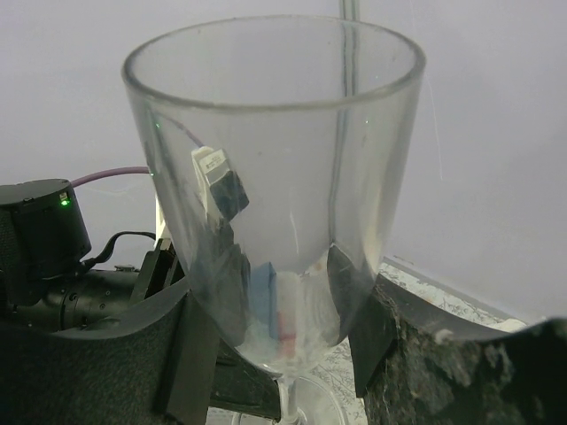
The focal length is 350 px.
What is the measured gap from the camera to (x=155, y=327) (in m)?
0.074

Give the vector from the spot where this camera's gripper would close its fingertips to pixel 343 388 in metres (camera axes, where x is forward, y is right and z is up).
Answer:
(0.390, 0.089, -0.251)

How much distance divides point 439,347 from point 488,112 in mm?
641

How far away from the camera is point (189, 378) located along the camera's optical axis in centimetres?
9.4

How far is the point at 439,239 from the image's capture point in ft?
2.478

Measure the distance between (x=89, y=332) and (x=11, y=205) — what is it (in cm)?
18.9

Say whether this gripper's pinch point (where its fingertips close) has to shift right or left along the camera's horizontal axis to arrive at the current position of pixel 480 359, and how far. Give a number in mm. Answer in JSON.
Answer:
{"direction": "right", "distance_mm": 27}

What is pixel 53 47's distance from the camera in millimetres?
581

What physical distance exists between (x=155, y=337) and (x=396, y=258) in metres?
0.883

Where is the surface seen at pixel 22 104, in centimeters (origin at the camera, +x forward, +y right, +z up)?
(57.9, -44.6, 19.0)

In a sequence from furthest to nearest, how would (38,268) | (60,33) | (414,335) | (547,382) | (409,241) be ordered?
(409,241) → (60,33) → (38,268) → (414,335) → (547,382)

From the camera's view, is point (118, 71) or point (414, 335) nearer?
point (414, 335)

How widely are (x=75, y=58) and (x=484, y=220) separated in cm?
78.3

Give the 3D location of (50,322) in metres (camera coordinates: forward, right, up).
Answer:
(0.237, -0.163, -0.073)

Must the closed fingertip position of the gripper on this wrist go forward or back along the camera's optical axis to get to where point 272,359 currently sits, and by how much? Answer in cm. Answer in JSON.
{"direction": "back", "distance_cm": 4.2}

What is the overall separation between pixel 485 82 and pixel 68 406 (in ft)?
2.232

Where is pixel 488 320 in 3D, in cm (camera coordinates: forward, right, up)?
(63.7, 37.4, -19.4)

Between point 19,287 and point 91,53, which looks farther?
point 91,53

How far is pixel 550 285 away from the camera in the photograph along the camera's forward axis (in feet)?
1.902

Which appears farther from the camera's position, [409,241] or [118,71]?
[409,241]

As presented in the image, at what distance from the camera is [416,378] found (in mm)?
66

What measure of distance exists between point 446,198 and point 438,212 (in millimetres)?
38

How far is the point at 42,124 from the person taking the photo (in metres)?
0.592

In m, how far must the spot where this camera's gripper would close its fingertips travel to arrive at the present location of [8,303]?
0.218

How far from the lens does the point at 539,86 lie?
0.505m

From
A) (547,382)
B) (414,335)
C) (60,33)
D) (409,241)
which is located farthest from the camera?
(409,241)

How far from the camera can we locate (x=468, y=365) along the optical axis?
0.162 ft
